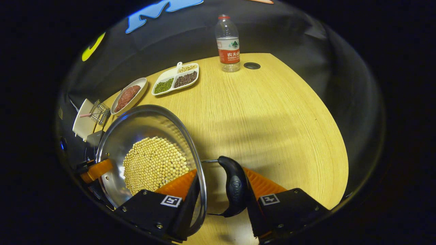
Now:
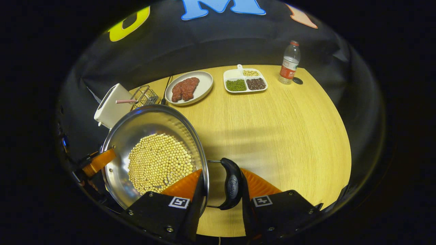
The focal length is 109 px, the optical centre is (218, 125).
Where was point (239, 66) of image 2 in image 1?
[179, 64]
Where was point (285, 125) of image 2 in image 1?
[205, 130]
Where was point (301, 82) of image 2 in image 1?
[257, 67]
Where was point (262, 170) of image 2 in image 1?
hidden
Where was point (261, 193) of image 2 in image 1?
on the gripper
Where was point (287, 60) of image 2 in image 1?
[220, 39]
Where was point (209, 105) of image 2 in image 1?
hidden
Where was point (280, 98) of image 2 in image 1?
[211, 91]
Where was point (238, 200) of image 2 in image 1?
on the gripper
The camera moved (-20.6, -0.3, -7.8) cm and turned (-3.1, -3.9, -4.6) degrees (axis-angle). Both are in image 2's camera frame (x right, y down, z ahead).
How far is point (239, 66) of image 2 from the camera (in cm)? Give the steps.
In image 1: (179, 64)
Lens distortion: too large to triangulate
Estimated depth ≈ 42.9 cm
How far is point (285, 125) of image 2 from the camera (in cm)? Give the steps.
In image 1: (205, 130)
Lens distortion: too large to triangulate
Estimated depth ≈ 27.9 cm
